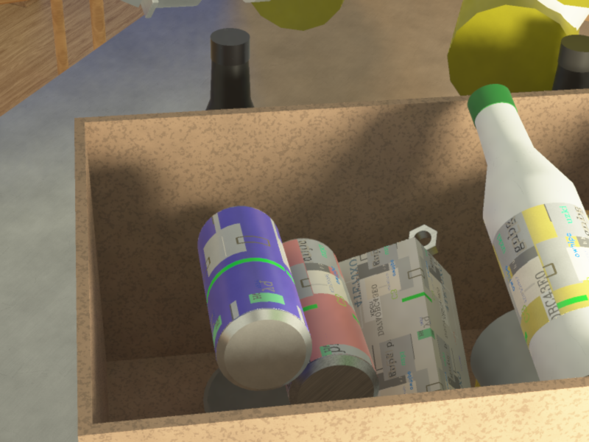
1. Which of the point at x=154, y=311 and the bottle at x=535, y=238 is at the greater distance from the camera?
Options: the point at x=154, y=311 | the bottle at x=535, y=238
the point at x=154, y=311
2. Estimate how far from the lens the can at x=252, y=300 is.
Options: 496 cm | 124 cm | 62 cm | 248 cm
62 cm
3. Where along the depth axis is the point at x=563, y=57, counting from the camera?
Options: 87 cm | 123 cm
87 cm
